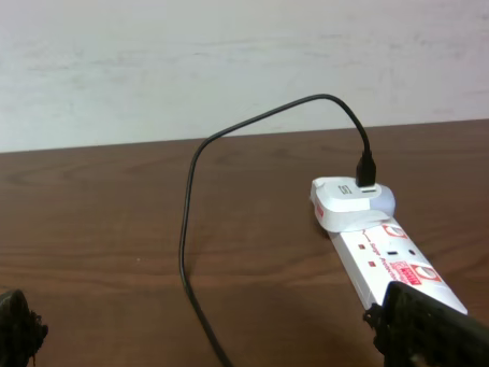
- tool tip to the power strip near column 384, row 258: 26.2 centimeters
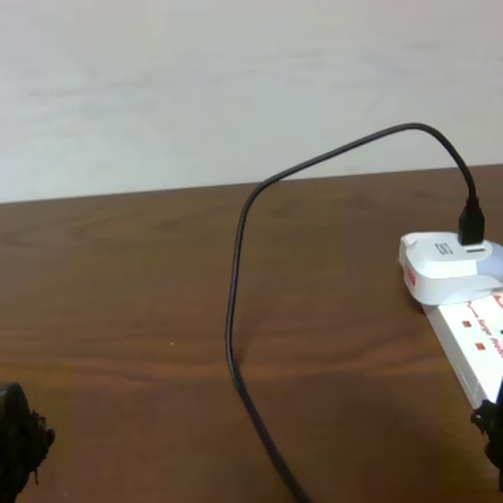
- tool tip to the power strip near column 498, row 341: 26.0 centimeters
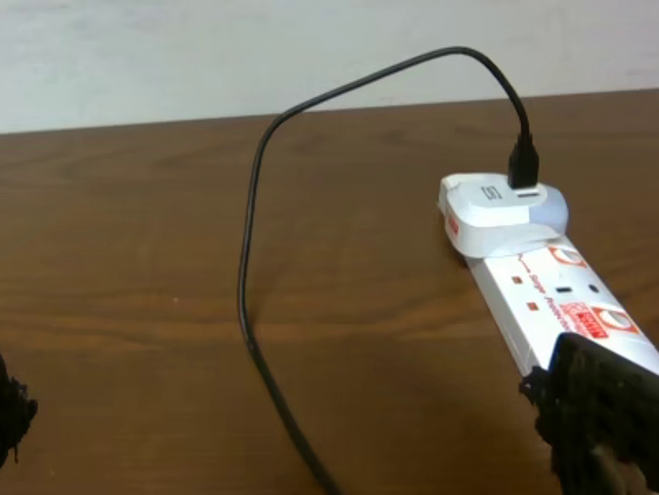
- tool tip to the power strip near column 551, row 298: 26.2 centimeters
